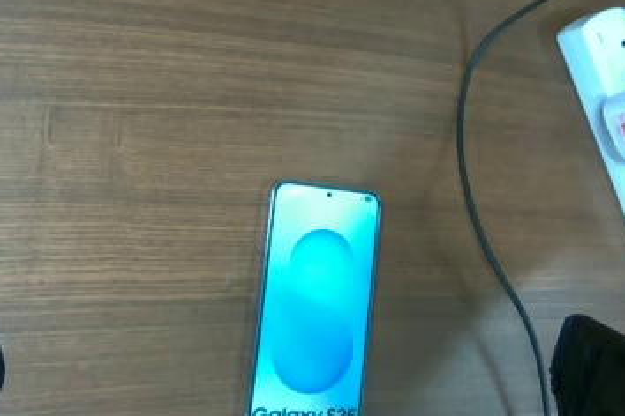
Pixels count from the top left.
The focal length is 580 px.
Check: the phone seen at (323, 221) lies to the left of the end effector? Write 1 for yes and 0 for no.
0
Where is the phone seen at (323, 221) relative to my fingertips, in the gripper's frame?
right by 2.4 cm, down by 12.1 cm, forward by 21.7 cm
